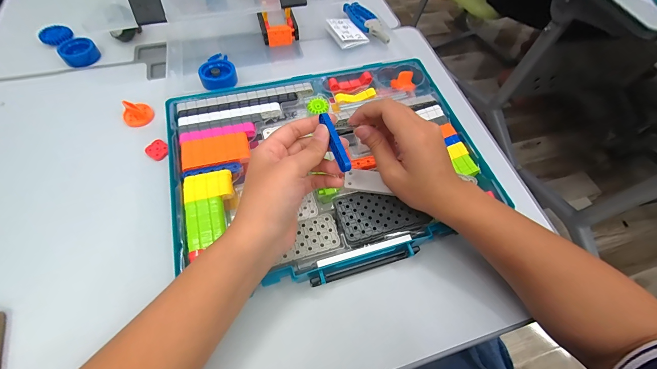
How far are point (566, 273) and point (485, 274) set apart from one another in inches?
3.09

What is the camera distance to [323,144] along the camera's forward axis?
0.840ft

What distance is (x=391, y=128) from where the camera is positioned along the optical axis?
0.246 metres

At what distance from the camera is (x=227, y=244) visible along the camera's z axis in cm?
21.0

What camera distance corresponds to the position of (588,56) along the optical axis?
110.6cm

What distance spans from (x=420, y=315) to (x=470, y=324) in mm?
52

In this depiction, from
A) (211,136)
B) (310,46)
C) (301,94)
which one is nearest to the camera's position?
(211,136)

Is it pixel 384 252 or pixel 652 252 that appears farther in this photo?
pixel 652 252

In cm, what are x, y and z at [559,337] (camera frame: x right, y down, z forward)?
(22.1, 14.7, 27.1)

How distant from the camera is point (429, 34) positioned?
165.6cm

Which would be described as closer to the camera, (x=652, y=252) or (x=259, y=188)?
(x=259, y=188)

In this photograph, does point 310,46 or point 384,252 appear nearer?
point 384,252

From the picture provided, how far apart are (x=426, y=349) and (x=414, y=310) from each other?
36 mm

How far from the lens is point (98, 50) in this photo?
1.427ft

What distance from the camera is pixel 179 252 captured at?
27.4 cm

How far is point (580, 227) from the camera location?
829mm

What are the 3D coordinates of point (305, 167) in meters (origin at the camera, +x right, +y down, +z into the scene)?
(-0.019, -0.014, 0.238)

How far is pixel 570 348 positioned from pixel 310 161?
308 mm

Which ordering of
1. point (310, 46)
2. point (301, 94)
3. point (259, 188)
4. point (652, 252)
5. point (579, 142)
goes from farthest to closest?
1. point (579, 142)
2. point (652, 252)
3. point (310, 46)
4. point (301, 94)
5. point (259, 188)

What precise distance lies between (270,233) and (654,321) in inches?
12.79

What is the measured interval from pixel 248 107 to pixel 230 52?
0.488 ft

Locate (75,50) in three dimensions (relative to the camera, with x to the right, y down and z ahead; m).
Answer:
(-0.372, -0.197, 0.416)

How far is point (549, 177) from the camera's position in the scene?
1.110 m
